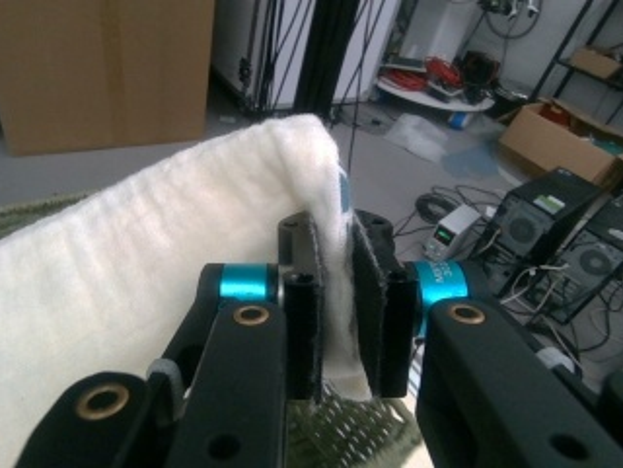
As for the surface at [69, 291] and the surface at [472, 151], the farther away is the surface at [472, 151].
Looking at the surface at [380, 51] and the cloth at [71, 312], the camera sits closer to the cloth at [71, 312].
Of the surface at [88, 266] and the surface at [493, 184], the one sitting further away is the surface at [493, 184].
From where the picture was taken, the surface at [571, 194] is about 1.4 m away.
The surface at [34, 141] has a depth from the camera of 1.5 m.
distance from the surface at [34, 141] to the cloth at [71, 312] is roughly 1.7 m
A string stretched from the surface at [472, 151] to the surface at [88, 266] would measure 2.5 m.
